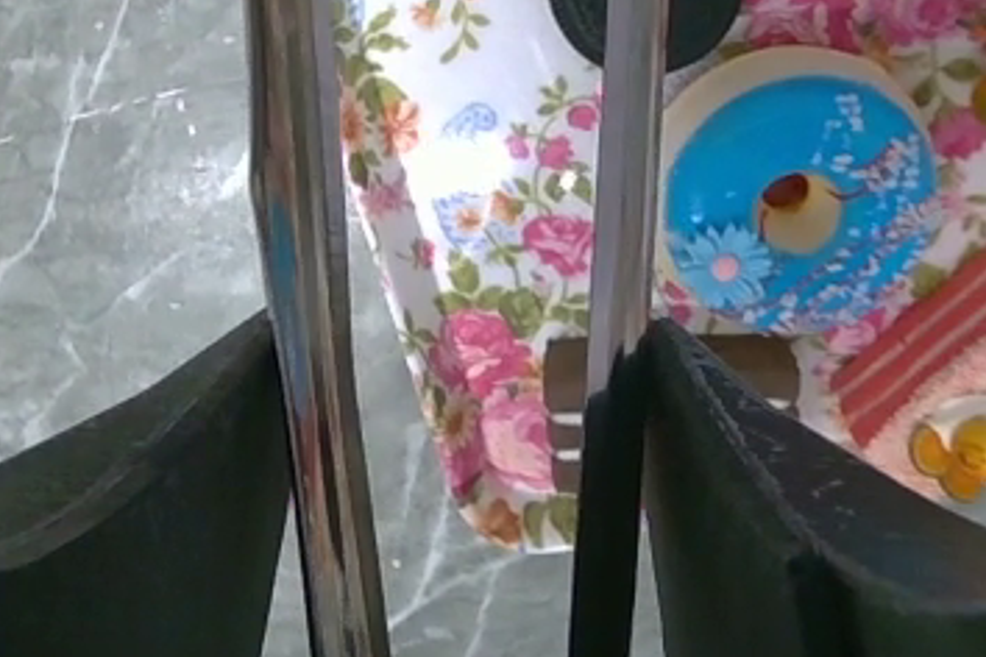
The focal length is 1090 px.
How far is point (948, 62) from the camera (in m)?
0.262
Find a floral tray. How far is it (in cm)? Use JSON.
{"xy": [472, 101], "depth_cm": 27.4}
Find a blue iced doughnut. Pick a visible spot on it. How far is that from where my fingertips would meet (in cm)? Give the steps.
Where the fingertips would meet: pixel (470, 334), depth ≈ 14.9 cm
Blue iced doughnut: pixel (800, 168), depth ≈ 24.2 cm
Forward = object depth − fingertip depth = 24.2 − 14.9 = 9.3 cm
Right of the fingertips ≈ 7.0 cm
Down from the fingertips ≈ -2.6 cm
Straight-line distance = √(forward² + right² + down²) = √(9.3² + 7.0² + (-2.6)²) = 11.9 cm
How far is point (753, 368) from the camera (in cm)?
27.4
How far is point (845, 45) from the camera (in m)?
0.261
